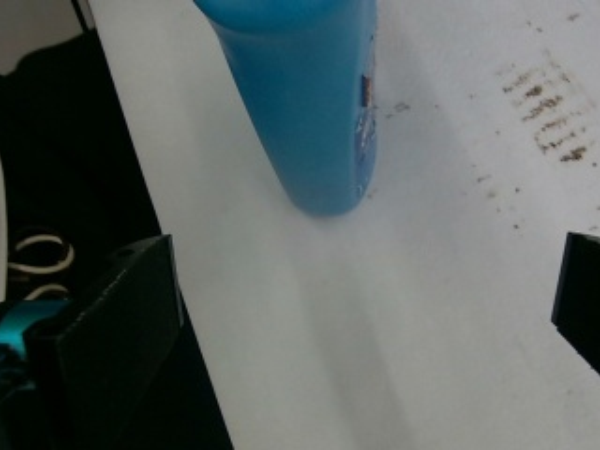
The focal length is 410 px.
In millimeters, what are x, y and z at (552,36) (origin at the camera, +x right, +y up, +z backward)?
(158, 118, -245)

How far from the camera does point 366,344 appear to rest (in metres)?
0.215

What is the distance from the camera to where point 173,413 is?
0.324 metres

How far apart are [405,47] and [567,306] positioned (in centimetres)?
21.3

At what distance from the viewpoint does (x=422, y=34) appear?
0.843 ft

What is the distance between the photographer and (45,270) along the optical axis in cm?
34.6

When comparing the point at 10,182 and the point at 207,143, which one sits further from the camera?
the point at 10,182

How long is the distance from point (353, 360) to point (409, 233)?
7.6 centimetres

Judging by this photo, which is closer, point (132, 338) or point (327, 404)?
point (132, 338)

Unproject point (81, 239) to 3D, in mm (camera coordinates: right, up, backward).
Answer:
(-186, -12, -357)

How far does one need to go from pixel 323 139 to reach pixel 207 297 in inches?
5.10

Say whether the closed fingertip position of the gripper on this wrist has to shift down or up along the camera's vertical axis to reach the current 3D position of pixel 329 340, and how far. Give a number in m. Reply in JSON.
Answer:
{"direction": "down", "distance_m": 0.056}

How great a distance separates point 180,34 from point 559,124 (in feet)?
0.819

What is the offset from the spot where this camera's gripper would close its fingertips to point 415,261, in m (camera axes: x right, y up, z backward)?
(0.049, -0.014, -0.110)

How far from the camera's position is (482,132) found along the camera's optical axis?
236 mm

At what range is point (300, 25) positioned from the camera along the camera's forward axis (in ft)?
0.302

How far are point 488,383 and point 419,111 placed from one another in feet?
0.517

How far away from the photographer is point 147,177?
257 millimetres

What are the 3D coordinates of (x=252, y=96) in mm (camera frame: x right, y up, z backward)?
(-14, 39, -123)

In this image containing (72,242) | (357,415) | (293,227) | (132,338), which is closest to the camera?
(132,338)

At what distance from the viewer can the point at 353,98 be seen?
129 mm

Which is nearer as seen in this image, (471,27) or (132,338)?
(132,338)

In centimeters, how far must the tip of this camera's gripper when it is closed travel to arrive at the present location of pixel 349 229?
12.1

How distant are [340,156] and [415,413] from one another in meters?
0.137

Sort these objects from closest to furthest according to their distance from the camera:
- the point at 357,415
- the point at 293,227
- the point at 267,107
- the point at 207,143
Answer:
the point at 267,107, the point at 357,415, the point at 293,227, the point at 207,143

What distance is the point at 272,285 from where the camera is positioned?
23.0cm

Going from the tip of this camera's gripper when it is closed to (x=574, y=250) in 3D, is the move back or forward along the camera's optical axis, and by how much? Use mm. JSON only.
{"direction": "back", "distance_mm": 24}
